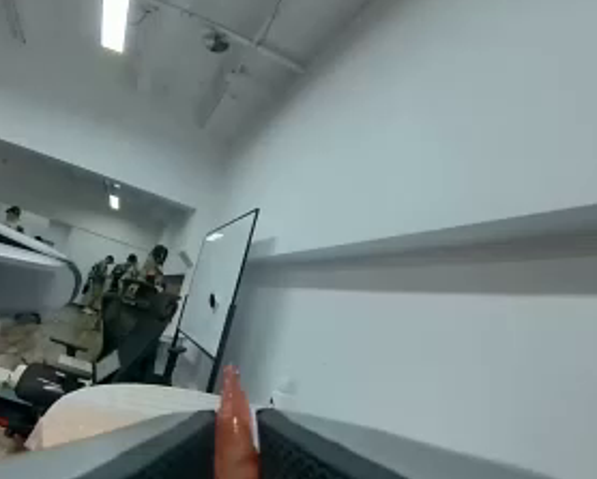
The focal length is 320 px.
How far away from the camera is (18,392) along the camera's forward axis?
1079mm

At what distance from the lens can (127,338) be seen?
5.580 feet

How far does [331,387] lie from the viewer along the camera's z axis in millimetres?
1319

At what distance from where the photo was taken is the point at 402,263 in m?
1.22

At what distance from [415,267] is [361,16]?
1617 millimetres

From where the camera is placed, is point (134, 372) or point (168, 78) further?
point (168, 78)

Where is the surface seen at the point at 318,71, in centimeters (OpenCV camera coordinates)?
(16.6, -114.6, 213.3)

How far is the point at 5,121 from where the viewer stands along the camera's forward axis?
8.183ft

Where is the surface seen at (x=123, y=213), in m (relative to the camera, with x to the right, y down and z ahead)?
(-2.729, -0.435, 4.620)

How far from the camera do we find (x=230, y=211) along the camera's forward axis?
2.88 m

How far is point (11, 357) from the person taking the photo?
227.2cm

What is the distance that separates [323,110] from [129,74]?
8.538 ft

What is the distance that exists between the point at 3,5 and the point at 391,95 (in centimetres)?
386.9

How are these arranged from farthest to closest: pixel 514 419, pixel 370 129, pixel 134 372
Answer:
pixel 134 372
pixel 370 129
pixel 514 419

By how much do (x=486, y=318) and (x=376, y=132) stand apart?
2.827 ft

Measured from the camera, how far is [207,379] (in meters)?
2.45

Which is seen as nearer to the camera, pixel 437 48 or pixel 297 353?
pixel 437 48

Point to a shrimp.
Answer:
[233, 454]
